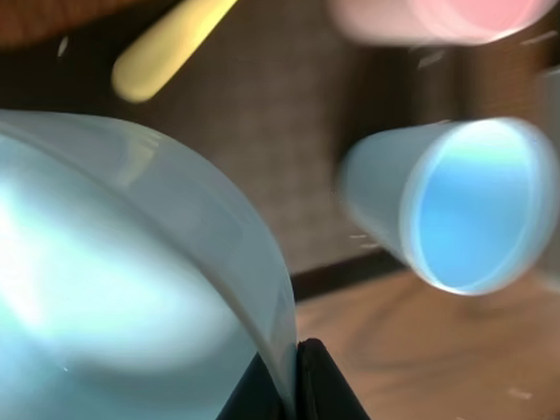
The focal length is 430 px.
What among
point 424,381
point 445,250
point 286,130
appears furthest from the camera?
point 424,381

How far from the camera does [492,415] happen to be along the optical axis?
1.124 feet

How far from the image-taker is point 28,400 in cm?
12.1

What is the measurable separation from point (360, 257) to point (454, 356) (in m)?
0.124

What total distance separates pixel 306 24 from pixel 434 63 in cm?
8.4

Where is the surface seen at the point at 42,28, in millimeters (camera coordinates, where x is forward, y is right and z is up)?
(170, -94, 72)

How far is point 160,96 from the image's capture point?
0.684 feet

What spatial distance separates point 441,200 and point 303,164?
0.077 meters

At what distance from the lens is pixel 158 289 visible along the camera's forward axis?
12.2 cm

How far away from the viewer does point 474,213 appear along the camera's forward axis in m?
0.212

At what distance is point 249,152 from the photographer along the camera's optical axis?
9.00 inches

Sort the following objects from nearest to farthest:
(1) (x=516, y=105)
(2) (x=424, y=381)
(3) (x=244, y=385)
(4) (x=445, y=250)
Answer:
1. (3) (x=244, y=385)
2. (4) (x=445, y=250)
3. (1) (x=516, y=105)
4. (2) (x=424, y=381)

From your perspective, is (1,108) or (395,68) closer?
(1,108)

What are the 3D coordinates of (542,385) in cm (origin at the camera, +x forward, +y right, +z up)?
(35.5, 22.3, -14.9)

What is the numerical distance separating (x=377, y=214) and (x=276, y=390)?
0.461ft

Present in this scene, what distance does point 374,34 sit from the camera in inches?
8.65

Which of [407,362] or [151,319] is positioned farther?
[407,362]

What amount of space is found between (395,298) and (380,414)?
0.090 m

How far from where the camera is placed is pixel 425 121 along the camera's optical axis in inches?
10.18

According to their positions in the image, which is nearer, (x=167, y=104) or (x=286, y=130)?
(x=167, y=104)

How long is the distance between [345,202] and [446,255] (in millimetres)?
69

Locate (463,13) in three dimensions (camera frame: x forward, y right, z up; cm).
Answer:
(15.9, 7.0, 7.4)

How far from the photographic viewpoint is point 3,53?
185 mm
